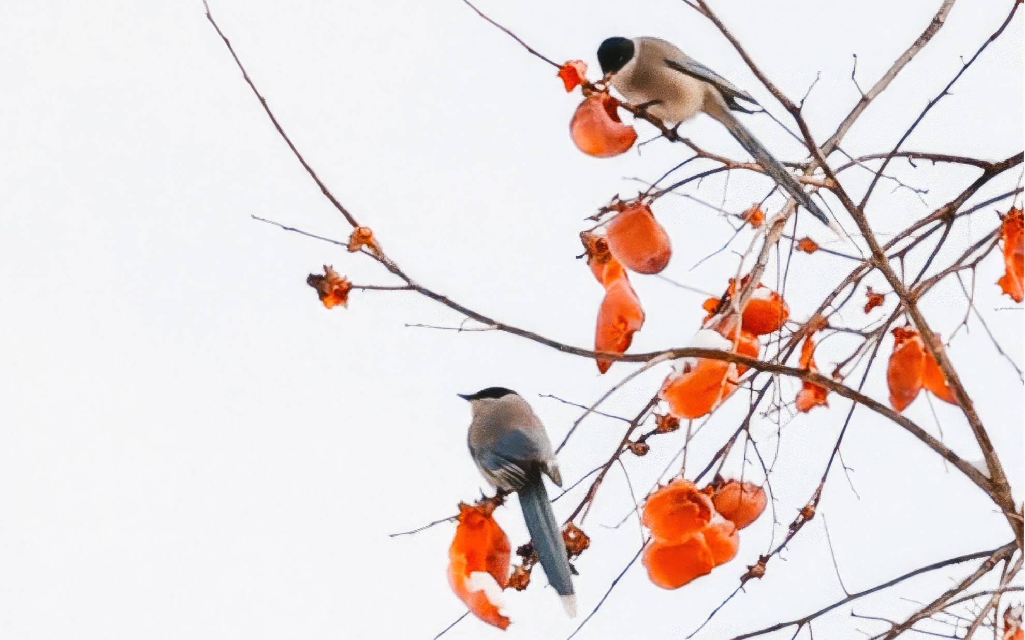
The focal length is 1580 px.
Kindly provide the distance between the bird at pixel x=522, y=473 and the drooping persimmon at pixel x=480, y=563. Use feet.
0.8ft.
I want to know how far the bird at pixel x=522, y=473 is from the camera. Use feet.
6.1ft.
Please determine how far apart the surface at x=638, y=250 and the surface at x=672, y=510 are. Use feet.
1.0ft.
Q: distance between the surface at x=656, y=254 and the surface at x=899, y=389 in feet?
1.0ft.
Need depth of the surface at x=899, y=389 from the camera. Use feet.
5.5ft.
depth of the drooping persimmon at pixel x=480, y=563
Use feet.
5.4ft.
